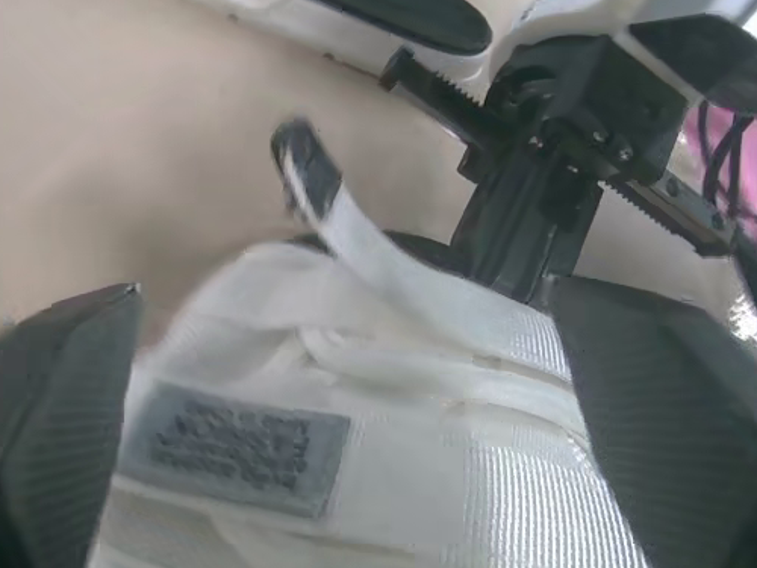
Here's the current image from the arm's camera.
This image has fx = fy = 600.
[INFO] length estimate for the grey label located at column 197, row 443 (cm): 3.8
